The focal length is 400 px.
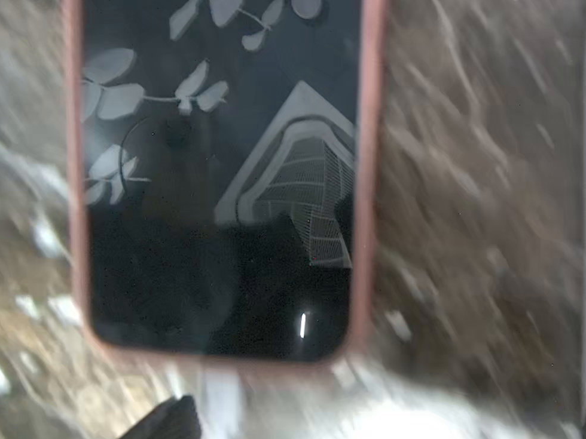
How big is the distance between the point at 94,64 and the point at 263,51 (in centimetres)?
4.8

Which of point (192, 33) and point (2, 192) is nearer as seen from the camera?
point (192, 33)

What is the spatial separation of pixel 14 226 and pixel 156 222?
45 mm

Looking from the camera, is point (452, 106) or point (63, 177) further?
point (63, 177)

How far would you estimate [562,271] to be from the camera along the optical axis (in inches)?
3.58

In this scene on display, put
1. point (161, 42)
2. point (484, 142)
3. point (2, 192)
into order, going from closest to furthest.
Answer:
point (484, 142), point (161, 42), point (2, 192)

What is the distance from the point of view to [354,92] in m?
0.10

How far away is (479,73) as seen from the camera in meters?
0.09

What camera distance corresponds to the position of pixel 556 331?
94mm

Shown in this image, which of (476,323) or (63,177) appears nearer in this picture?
(476,323)

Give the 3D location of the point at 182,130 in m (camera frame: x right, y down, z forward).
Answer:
(-0.027, -0.022, 0.114)

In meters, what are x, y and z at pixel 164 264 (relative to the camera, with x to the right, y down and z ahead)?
(-0.033, 0.011, 0.122)

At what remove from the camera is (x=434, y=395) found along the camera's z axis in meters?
0.11

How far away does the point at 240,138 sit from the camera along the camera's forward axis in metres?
0.11

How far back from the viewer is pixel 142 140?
118 millimetres

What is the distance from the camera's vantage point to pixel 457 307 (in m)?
0.10

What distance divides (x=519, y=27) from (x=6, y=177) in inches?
5.72

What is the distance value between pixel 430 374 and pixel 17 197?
0.12 m

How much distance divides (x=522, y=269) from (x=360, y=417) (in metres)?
0.06

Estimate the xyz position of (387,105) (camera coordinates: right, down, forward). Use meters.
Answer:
(0.024, -0.027, 0.097)

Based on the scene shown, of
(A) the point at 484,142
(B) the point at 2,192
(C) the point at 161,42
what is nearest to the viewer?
(A) the point at 484,142

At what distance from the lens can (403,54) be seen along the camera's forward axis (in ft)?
0.31
